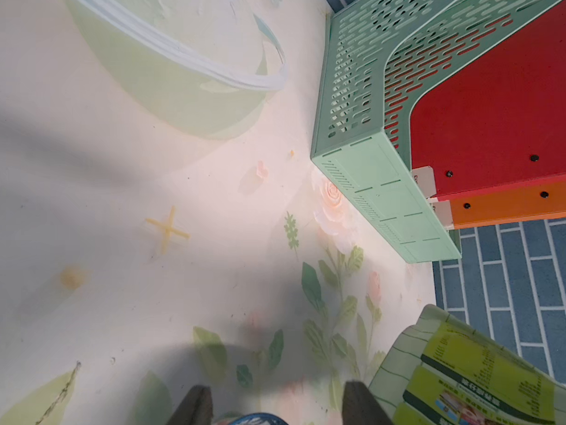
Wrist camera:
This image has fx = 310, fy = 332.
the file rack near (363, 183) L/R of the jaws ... Right.
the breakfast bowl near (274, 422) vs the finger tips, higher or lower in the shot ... Lower.
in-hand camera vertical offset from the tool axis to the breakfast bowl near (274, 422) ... 10.4 cm down.
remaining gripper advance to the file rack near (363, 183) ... 30.6 cm.
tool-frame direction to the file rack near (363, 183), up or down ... Down.
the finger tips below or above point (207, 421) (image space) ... Above.
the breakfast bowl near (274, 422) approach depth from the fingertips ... 5.2 cm.
